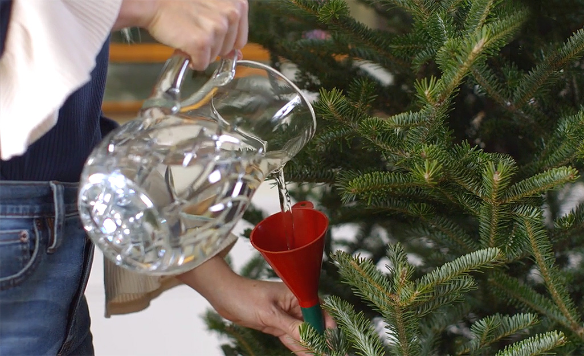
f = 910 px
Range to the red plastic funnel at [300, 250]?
Close to 862 millimetres.
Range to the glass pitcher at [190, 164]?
Close to 780 millimetres.
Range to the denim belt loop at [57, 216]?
Close to 852 millimetres.
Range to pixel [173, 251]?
Close to 779 millimetres.
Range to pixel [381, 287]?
Close to 830 millimetres.
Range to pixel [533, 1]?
Close to 945 millimetres.
